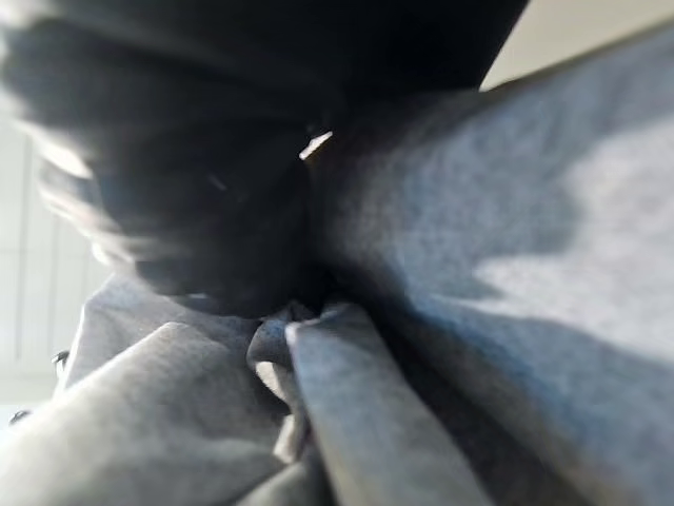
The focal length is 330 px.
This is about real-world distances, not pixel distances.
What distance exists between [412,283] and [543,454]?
0.133 ft

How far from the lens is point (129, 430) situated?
0.229ft

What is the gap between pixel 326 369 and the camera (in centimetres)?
7.2

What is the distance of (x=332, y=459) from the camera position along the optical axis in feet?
0.197

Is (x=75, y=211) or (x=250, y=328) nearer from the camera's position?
(x=75, y=211)

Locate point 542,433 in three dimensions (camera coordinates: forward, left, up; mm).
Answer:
(63, -42, -31)

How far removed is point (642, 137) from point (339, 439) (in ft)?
0.205

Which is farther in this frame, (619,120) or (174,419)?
(174,419)

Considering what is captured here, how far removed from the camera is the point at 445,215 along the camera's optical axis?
63mm

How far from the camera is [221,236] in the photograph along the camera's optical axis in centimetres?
6.5

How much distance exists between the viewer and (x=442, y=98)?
0.065 meters

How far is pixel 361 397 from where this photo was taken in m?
0.065

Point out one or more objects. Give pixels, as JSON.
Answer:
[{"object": "gathered folds", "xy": [316, 348]}]

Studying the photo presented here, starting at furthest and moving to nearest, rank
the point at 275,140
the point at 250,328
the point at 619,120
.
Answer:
1. the point at 250,328
2. the point at 275,140
3. the point at 619,120

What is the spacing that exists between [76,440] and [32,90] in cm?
6.4

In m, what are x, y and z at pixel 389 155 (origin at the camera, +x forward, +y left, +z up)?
(0.069, -0.014, 0.024)

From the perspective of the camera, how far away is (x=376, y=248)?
0.075 meters

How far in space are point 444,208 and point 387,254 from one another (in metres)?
0.017
